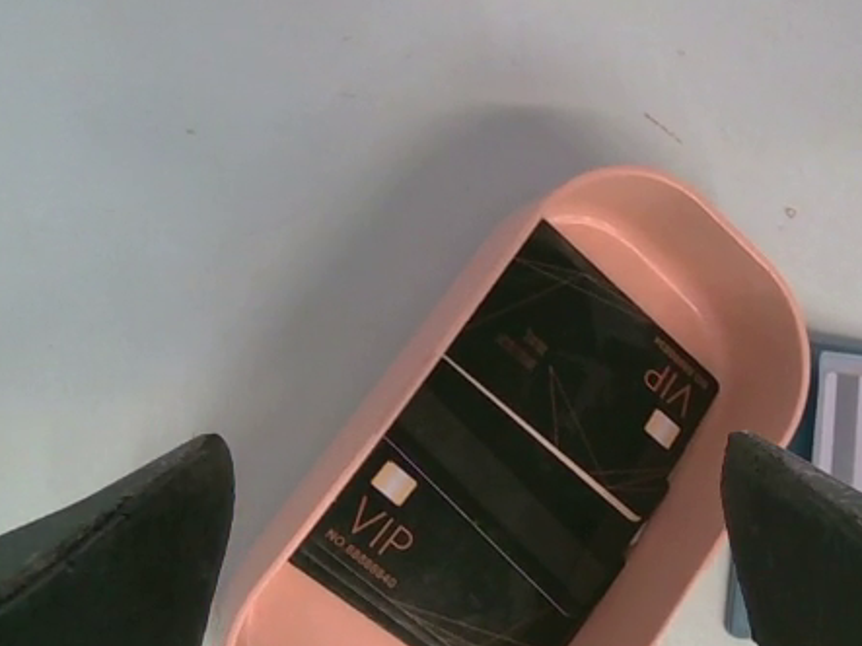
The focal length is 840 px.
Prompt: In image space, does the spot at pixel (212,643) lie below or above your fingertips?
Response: The spot at pixel (212,643) appears below the fingertips in the frame.

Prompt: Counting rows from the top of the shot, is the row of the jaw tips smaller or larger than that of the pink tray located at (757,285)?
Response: The row number is larger for the jaw tips.

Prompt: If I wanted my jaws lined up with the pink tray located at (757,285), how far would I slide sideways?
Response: Estimate: 8.3 cm to the right.

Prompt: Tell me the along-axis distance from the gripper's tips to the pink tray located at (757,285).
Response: 9.2 cm or so.

